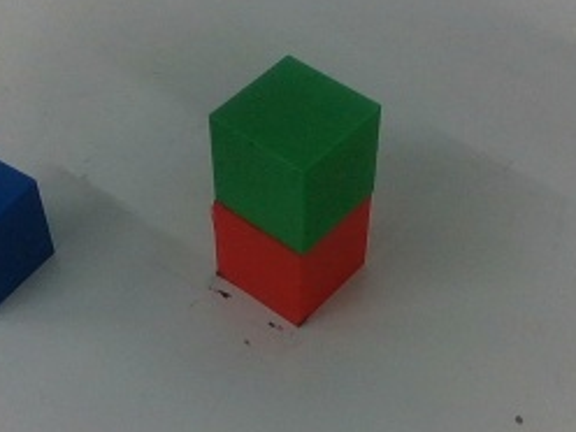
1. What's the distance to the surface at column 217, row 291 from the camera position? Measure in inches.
Roughly 19.0 in
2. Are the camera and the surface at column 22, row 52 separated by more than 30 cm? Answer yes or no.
Yes
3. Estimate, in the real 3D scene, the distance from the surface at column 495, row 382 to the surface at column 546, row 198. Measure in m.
Roughly 0.119 m
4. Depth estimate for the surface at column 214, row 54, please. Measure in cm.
Roughly 59.9 cm
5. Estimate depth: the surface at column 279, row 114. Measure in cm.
Roughly 41.5 cm
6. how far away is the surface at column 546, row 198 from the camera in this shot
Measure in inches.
Roughly 21.0 in
